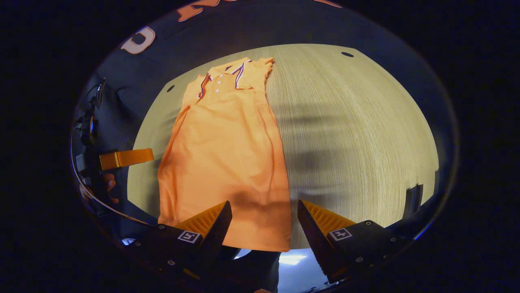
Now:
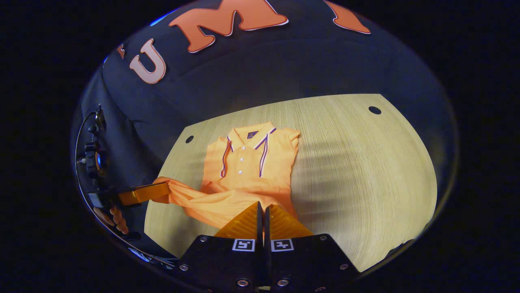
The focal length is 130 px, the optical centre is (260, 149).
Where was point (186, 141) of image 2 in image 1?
[167, 91]
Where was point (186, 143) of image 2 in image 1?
[167, 92]
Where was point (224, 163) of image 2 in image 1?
[203, 89]
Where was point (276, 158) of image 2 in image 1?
[250, 75]
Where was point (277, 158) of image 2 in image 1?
[252, 75]
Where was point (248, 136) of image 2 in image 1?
[226, 69]
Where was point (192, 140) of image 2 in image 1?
[173, 88]
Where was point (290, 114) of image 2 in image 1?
[266, 54]
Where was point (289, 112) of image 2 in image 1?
[264, 53]
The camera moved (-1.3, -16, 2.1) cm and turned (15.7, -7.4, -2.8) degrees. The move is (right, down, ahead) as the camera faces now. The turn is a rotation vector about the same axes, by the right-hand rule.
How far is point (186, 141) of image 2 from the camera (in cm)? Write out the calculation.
Same point in image 1: (167, 91)
Lens distortion: too large to triangulate
Depth ≈ 58.6 cm
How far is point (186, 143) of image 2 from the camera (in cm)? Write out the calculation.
Same point in image 1: (167, 92)
Lens distortion: too large to triangulate
Depth ≈ 57.0 cm
